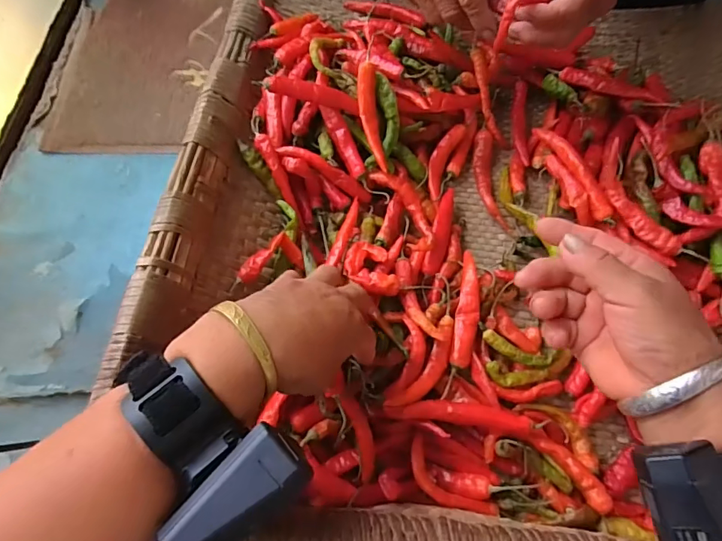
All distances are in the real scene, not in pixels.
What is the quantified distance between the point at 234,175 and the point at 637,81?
41.5cm

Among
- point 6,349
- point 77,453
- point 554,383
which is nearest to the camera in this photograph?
point 77,453

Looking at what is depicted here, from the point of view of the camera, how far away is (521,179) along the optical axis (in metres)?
0.468

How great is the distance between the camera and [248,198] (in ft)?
1.414

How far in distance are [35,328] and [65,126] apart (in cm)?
40.5

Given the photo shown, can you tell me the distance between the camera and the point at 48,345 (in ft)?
2.481

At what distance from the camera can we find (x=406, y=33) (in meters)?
0.516

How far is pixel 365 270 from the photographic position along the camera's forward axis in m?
0.394

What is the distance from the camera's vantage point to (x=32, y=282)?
0.788 meters

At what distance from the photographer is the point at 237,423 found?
0.233 meters

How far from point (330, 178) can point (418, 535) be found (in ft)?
0.977

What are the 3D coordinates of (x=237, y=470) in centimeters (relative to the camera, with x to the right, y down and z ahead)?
(-5.7, 9.2, 21.6)

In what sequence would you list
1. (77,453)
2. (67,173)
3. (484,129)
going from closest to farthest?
(77,453), (484,129), (67,173)

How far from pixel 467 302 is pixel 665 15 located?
1.413 feet

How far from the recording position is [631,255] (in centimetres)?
27.9

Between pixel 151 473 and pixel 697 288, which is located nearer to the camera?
pixel 151 473

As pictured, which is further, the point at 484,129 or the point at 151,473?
the point at 484,129

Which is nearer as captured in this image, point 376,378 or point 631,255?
point 631,255

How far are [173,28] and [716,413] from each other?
1162mm

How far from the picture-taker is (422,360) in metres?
0.376

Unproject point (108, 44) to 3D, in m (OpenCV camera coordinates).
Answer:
(-0.539, -0.483, 1.005)

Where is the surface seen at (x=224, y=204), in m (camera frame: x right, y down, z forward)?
(-0.117, -0.057, 0.404)
